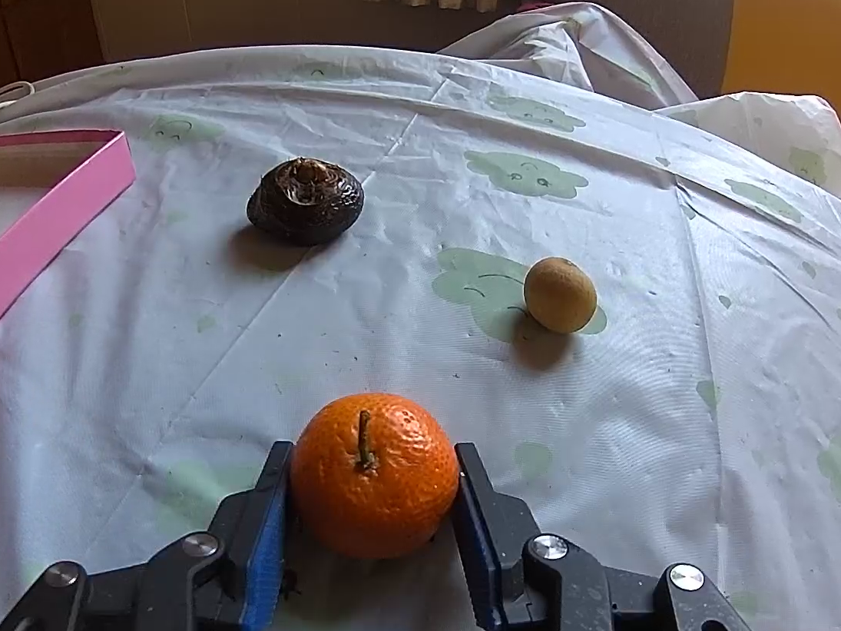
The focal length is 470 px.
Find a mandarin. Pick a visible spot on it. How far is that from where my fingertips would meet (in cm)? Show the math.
Where the fingertips would meet: pixel (375, 463), depth: about 12.9 cm
Mandarin: pixel (373, 473), depth: about 9.2 cm
Forward = object depth - fingertip depth = 9.2 - 12.9 = -3.7 cm
Right of the fingertips: about -0.1 cm
Down from the fingertips: about -0.8 cm
Total distance = sqrt(forward^2 + right^2 + down^2) = sqrt((-3.7)^2 + (-0.1)^2 + (-0.8)^2) = 3.8 cm
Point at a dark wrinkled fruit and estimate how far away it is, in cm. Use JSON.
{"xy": [304, 199], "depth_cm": 18.2}
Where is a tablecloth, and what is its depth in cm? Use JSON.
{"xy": [722, 412], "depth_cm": 13.3}
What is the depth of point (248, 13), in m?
1.107
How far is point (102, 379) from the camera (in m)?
0.143
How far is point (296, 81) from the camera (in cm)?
31.6
